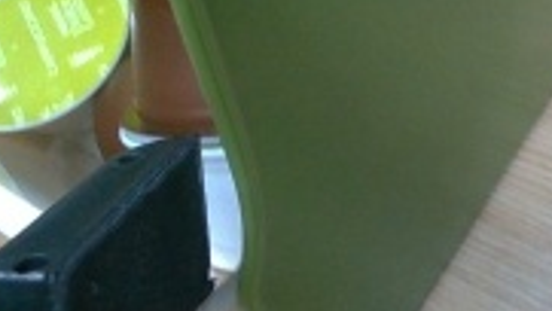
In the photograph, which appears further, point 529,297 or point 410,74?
point 529,297

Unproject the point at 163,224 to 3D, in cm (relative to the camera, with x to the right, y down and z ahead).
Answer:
(-1.2, 0.8, 7.8)

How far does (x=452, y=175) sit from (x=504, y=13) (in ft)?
0.12

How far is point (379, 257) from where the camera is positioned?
12.7 centimetres

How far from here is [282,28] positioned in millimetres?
79

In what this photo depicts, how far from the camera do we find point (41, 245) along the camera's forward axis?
66 mm

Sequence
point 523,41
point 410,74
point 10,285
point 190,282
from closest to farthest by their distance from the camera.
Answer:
point 10,285, point 190,282, point 410,74, point 523,41

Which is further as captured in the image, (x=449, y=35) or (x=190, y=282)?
(x=449, y=35)

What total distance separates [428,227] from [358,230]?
0.110 ft

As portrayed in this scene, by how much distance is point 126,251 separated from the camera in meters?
0.07

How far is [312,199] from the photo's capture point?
98mm

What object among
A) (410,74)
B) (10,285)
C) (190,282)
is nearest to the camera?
(10,285)

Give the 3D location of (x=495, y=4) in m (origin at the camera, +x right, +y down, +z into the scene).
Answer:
(0.044, -0.030, 0.127)

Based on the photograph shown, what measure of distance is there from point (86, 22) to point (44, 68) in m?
0.01

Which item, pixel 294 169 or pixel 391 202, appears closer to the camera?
pixel 294 169

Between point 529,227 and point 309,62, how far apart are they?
0.11 metres

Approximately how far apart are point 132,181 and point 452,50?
2.67 inches

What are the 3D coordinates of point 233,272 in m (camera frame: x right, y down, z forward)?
(-0.005, 0.016, 0.095)

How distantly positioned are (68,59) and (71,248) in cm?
11.1

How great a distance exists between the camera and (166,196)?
78 mm

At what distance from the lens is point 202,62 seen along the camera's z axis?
72mm

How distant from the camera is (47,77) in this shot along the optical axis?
166 millimetres

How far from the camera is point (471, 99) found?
13.5cm
